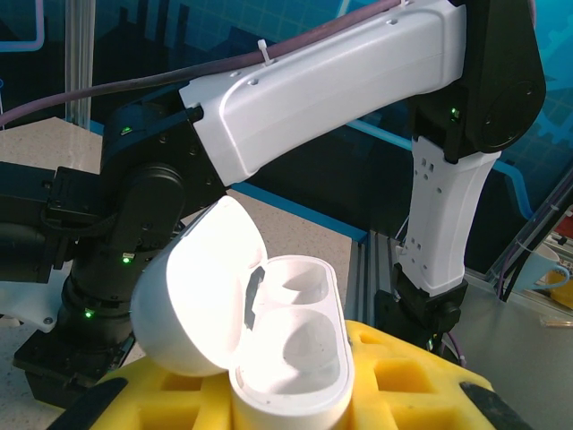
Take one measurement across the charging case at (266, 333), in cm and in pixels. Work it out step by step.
True size ≈ 4.1 cm
Opposite edges: (165, 249), (348, 401)
Apparent size = √((348 - 165)² + (401 - 249)²) = 238 px
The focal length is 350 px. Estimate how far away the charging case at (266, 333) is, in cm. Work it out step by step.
Depth = focal length × true size / apparent size = 350 × 4.1 / 238 = 6.0 cm
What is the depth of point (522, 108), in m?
0.256
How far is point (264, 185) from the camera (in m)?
0.805
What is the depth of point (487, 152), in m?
0.274
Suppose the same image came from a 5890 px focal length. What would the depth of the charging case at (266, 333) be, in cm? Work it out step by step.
Depth = focal length × true size / apparent size = 5890 × 4.1 / 238 = 101.5 cm
